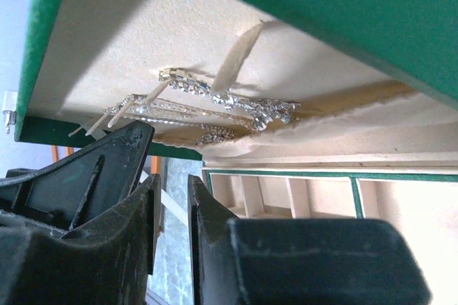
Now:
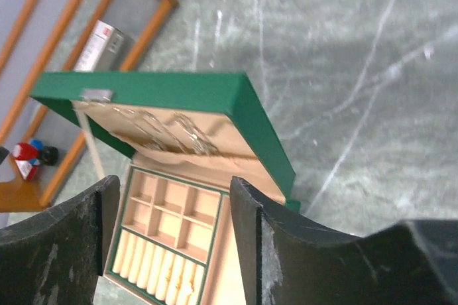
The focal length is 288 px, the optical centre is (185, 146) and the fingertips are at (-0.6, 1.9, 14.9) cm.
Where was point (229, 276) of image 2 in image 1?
out of view
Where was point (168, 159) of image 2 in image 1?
[235, 150]
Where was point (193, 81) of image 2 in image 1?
out of view
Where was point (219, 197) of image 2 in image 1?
[351, 183]
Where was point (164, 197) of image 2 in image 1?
[262, 201]
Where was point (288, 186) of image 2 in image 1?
out of view
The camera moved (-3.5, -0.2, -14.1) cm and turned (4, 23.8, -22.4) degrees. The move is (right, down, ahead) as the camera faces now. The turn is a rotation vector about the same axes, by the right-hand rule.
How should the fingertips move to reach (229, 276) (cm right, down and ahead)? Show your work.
In image 1: out of view, so can't triangulate
Depth by eye ≈ 32.6 cm
Right of the camera = (x - centre x) × depth / focal length = (229 - 185) × 32.6 / 288 = 5.0 cm
Down from the camera = (y - centre y) × depth / focal length = (276 - 146) × 32.6 / 288 = 14.7 cm
Offset = (right, down, depth) - fingertips = (5.0, 14.7, 32.6) - (-0.6, 1.9, 14.9) = (5.6, 12.8, 17.7) cm
Between the fingers? no
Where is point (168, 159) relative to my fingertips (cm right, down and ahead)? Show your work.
In image 1: (235, 150)
Lens distortion: small
With the camera's turn undone = (235, 150) rotated by (-4, -23.8, 22.4) degrees = (107, 166)
Parallax in x = 107 - 168 = -61 px
Pixels from centre = 107 - 185 = -78 px
Depth = (focal length × move right - pixels from centre × move ahead) / parallax = (288 × (-3.5) - (-78) × (-14.1)) / (-61) = (-1008 - 1099.8) / (-61) = -2107.8 / (-61) = 34.6 cm
Right of the camera = (x - centre x) × depth / focal length = (168 - 185) × 34.6 / 288 = -2.0 cm
Down from the camera = (y - centre y) × depth / focal length = (159 - 146) × 34.6 / 288 = 1.6 cm
Offset = (right, down, depth) - fingertips = (-2.0, 1.6, 34.6) - (-0.6, 1.9, 14.9) = (-1.4, -0.3, 19.7) cm
Between the fingers? no
